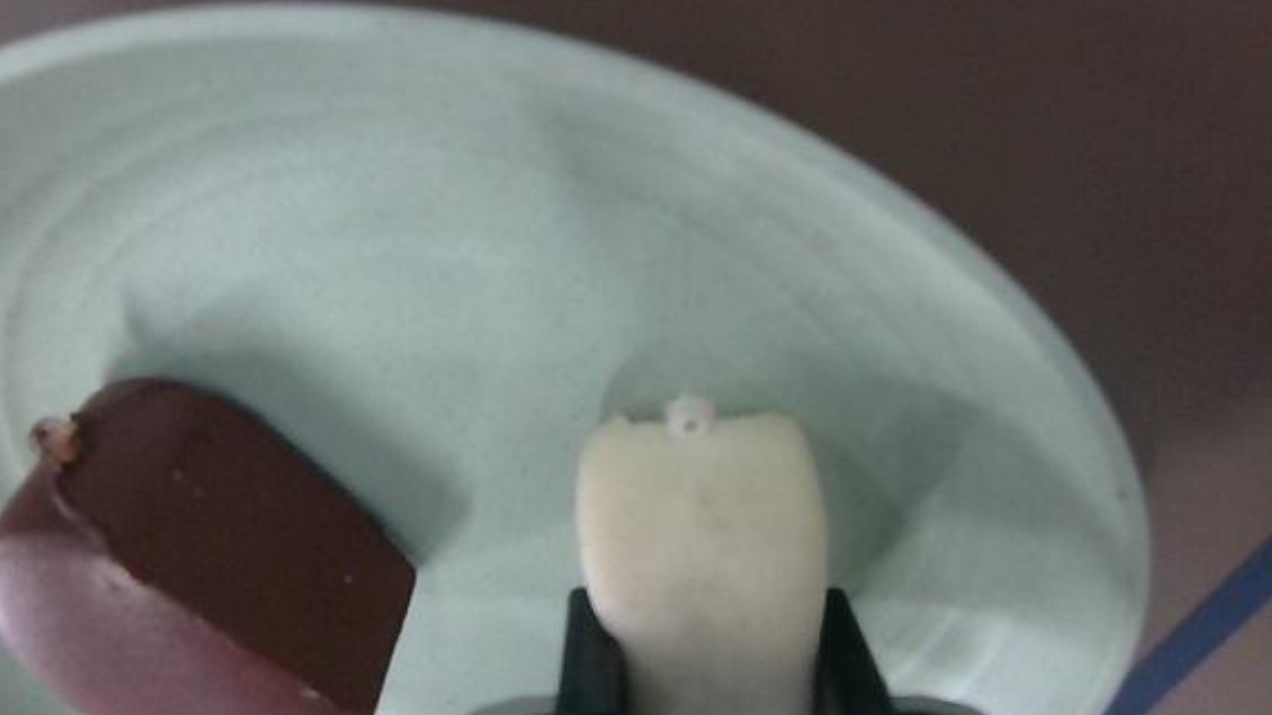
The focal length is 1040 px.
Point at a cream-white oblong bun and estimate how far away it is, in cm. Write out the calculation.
Location: (697, 525)
Edges: (592, 601), (822, 601)
Size in pixels = 822 - 592 = 230 px
Physical size ~ 3.1 cm
Distance = focal length * physical size / size in pixels = 1040 * 3.1 / 230 = 14.0 cm
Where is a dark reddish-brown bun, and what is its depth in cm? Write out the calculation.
Location: (193, 559)
Edges: (14, 498), (388, 665)
Size in pixels = sqrt((388 - 14)**2 + (665 - 498)**2) = 410 px
Physical size ~ 5.9 cm
Distance = focal length * physical size / size in pixels = 1040 * 5.9 / 410 = 15.0 cm
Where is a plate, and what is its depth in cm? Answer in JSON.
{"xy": [464, 189], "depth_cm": 13.3}
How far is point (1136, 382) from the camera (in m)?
0.147
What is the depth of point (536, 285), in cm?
14.2
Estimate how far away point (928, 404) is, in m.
0.147
